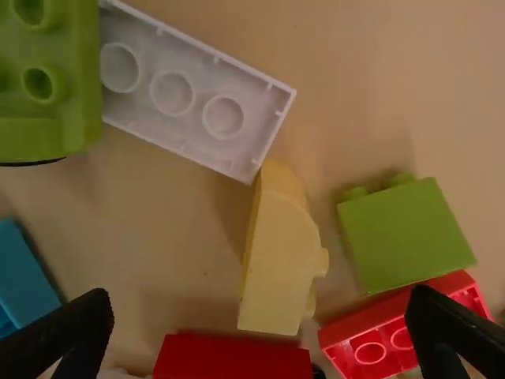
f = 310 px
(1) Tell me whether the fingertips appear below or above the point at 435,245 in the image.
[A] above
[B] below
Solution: B
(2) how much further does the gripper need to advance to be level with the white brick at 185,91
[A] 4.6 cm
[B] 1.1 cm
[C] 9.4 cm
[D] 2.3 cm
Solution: D
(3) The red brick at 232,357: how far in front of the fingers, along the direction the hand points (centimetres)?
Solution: 1.8 cm
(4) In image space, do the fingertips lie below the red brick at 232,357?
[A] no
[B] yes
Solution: A
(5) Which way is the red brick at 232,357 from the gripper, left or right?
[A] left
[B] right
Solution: A
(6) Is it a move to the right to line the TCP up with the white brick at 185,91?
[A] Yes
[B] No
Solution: B
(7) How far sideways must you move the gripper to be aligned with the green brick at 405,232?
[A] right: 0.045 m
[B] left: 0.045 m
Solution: A
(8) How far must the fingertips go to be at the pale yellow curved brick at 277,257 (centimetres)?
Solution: 1.9 cm
